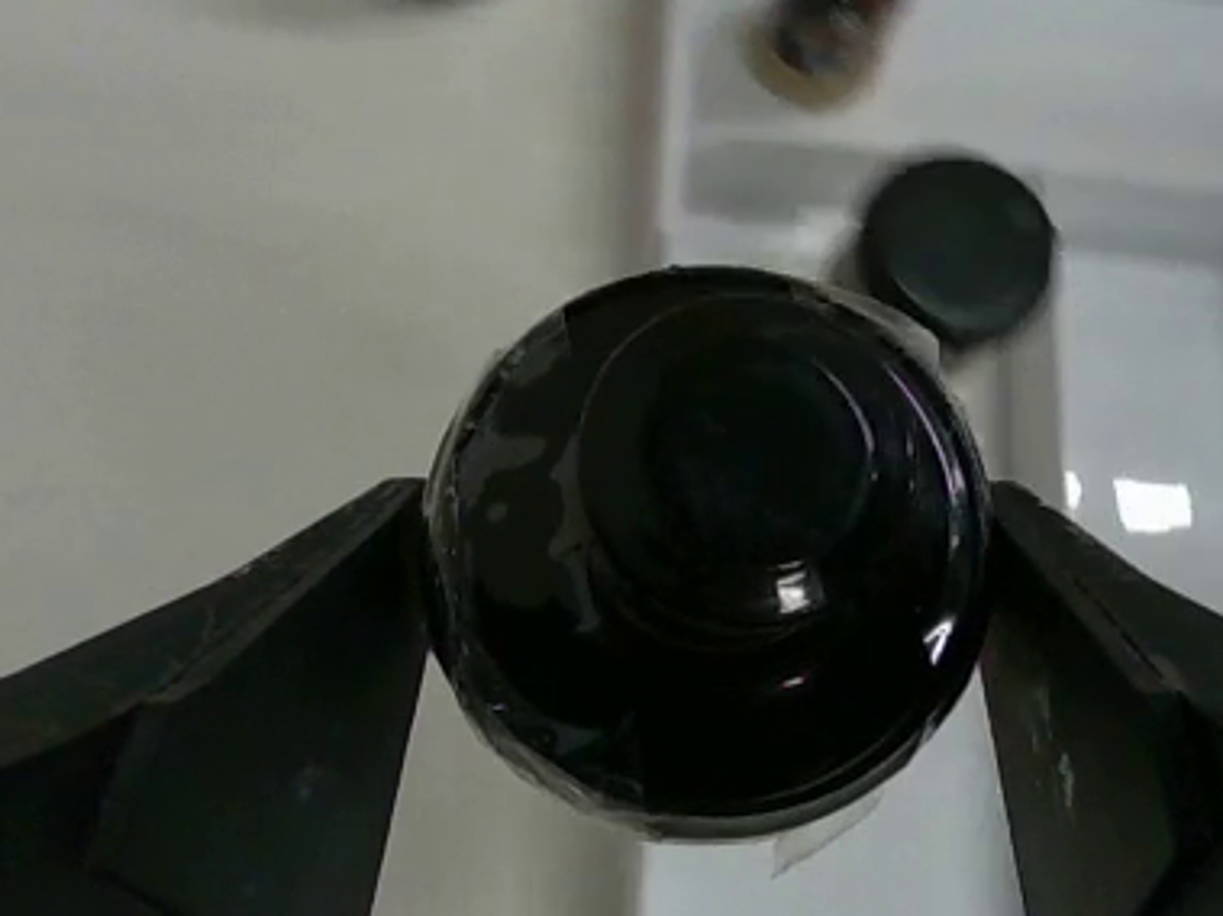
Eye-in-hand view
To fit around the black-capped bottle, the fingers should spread 2.1 in.
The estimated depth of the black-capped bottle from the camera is 4.3 in.
